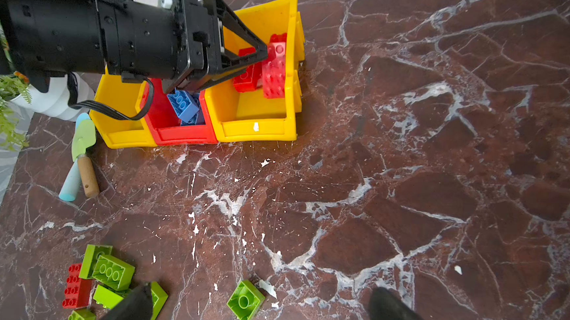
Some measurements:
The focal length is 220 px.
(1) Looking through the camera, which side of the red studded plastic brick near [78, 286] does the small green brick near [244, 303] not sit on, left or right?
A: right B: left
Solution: B
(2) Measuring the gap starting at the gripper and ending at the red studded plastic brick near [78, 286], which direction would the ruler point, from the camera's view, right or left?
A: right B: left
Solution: B
